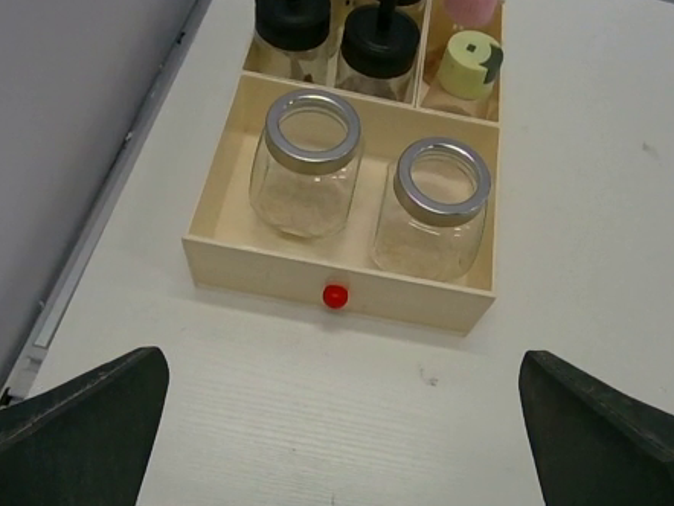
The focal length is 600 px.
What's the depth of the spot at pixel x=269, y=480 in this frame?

408 mm

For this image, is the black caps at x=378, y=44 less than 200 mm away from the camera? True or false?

False

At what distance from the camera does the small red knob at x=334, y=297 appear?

438 mm

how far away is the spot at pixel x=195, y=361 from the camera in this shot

448 mm

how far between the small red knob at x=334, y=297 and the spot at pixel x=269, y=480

137 mm

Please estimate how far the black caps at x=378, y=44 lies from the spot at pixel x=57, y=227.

301 mm

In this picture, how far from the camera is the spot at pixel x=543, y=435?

122 mm

